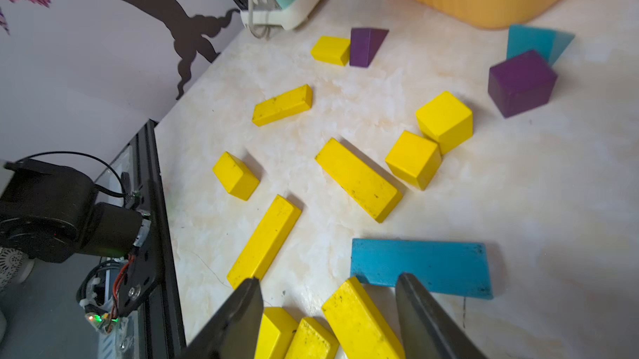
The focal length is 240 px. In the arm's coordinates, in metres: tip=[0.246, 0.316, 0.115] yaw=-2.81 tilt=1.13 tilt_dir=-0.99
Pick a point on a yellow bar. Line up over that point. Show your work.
Yellow bar: at (364, 329)
Where the gripper would land: (394, 307)
Offset right in the picture ~ -0.016 m
Offset up in the picture ~ -0.012 m
Picture right, in the arm's axes = (cos(yaw), sin(yaw)) = (cos(-2.81), sin(-2.81)) = (-0.946, -0.326)
Picture up, in the arm's axes = (-sin(yaw), cos(yaw)) = (0.326, -0.946)
Move = offset right * picture right + offset up * picture up = -0.016 * (-0.946, -0.326) + (-0.012) * (0.326, -0.946) = (0.011, 0.017) m
New position = tip + move = (0.246, 0.316) + (0.011, 0.017) = (0.257, 0.333) m
Length of the move = sqrt(0.011**2 + 0.017**2) = 0.02025 m
Lined up already (within 0.02 m)? 0.02025 >= 0.02, so no
